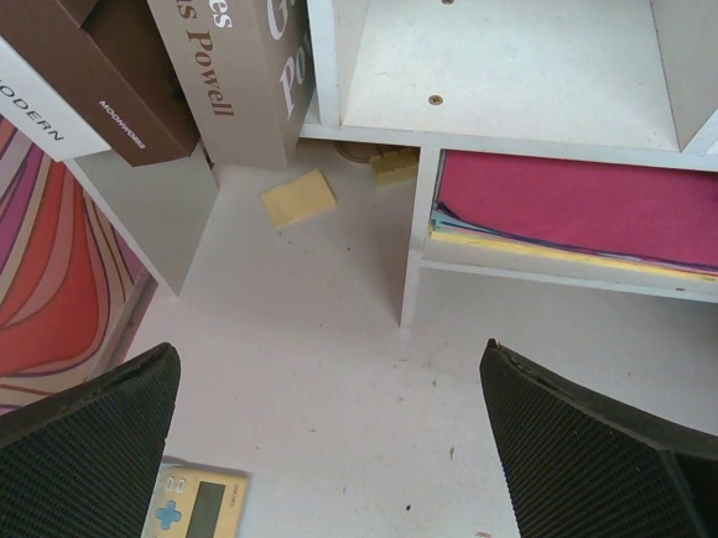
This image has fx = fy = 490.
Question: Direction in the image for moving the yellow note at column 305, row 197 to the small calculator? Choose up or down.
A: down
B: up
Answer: A

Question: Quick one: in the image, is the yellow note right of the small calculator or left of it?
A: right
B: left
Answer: A

